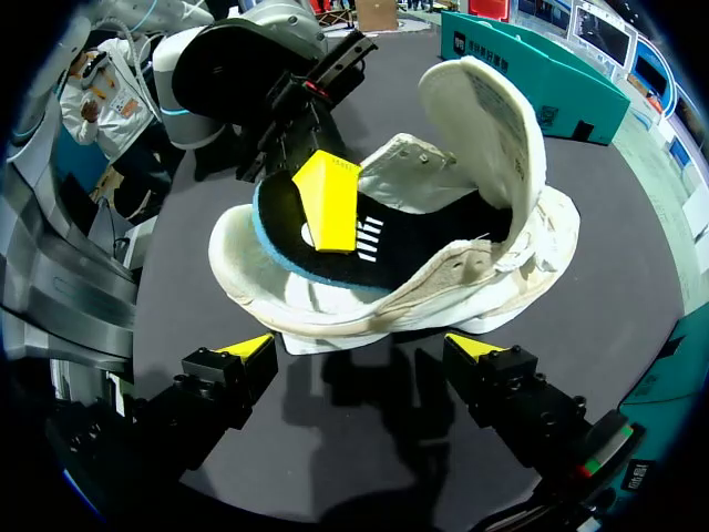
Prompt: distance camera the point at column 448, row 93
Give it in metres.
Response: 0.07 meters

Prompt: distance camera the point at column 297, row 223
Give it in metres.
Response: 0.09 meters

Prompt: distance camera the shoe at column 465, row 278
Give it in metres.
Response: 0.10 meters

